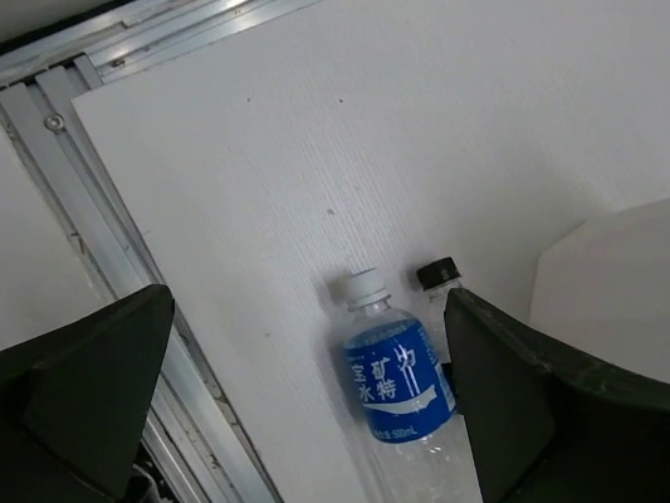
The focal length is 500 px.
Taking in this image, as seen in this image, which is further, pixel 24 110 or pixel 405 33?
pixel 405 33

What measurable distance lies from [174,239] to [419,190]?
194 millimetres

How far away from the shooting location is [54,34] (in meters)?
0.357

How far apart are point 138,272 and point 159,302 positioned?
221 mm

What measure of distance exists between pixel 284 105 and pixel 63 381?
1.039ft

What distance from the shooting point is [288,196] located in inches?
14.68

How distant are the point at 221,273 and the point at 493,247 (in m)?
0.223

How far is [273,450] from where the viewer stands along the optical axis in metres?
0.360

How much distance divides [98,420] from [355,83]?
1.116 feet

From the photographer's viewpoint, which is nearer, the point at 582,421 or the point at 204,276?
the point at 582,421

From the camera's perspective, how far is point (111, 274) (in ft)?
1.117

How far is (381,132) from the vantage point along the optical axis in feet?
1.295

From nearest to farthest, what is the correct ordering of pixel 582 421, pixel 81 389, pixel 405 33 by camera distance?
pixel 582 421, pixel 81 389, pixel 405 33

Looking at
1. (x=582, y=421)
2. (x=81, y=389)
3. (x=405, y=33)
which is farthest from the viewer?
(x=405, y=33)

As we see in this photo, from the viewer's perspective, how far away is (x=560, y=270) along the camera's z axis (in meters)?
0.396

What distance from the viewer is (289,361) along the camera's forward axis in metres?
0.367

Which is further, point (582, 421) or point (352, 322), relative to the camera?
point (352, 322)

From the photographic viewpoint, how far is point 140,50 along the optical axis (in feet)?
1.183

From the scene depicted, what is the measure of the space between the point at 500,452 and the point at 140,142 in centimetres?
32.2

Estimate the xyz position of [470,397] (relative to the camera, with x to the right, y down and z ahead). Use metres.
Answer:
(0.034, 0.037, 0.125)

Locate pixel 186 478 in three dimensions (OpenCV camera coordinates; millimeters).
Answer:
(-104, 159, 345)

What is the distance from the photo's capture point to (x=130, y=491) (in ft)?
0.785

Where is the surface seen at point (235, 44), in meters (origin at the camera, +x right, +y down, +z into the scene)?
(-0.075, -0.157, 0.368)
